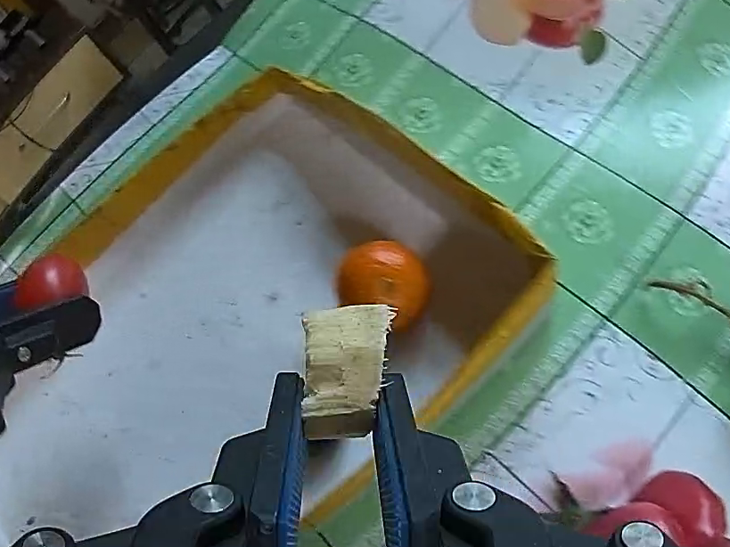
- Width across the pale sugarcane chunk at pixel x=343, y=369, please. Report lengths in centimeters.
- ~1.7 cm.
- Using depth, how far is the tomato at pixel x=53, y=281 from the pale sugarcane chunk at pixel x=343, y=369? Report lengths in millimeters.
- ~128 mm.
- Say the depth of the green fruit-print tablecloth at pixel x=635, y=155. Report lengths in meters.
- ~0.218 m.
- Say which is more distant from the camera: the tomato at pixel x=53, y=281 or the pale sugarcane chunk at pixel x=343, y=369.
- The tomato.
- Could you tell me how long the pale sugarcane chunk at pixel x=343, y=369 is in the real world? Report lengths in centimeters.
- ~2.9 cm.
